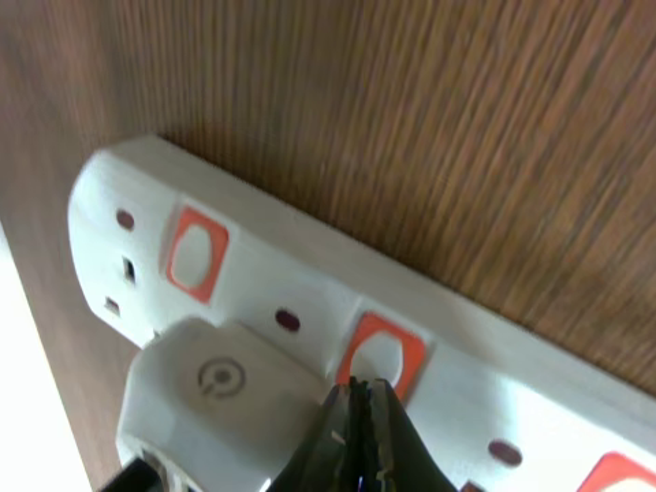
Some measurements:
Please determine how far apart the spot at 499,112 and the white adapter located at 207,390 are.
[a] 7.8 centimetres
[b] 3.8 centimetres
a
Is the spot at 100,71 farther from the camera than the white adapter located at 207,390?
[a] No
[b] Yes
b
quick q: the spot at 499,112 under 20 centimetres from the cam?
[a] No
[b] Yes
b
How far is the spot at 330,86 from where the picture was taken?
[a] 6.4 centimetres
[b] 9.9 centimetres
b
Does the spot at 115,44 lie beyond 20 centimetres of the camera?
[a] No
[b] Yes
a
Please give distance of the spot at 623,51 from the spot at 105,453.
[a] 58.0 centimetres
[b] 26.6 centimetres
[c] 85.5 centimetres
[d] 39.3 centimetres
d
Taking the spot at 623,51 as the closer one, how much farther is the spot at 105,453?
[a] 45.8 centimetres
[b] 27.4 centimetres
b
